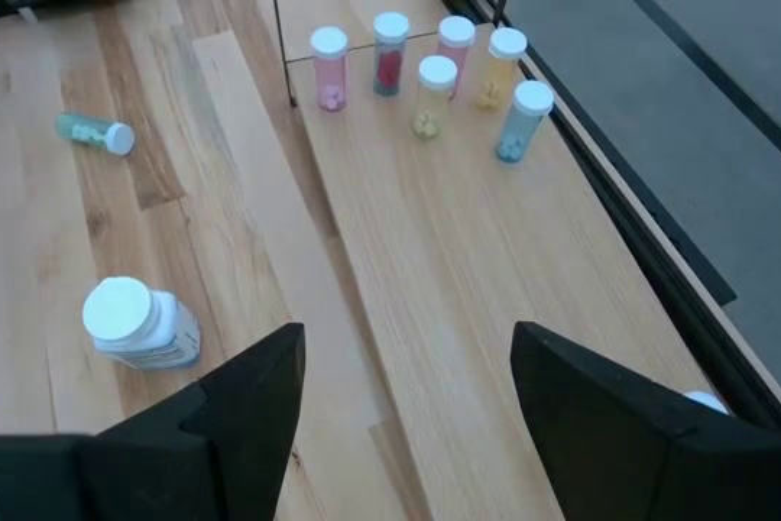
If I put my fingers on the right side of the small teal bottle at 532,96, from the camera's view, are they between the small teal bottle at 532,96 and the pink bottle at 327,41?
No.
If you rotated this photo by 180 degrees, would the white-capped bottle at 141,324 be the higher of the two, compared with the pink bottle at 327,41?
Yes.
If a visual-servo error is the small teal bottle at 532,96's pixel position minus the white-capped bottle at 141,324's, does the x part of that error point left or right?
Right.
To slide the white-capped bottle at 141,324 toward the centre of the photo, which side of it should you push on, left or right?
Left.
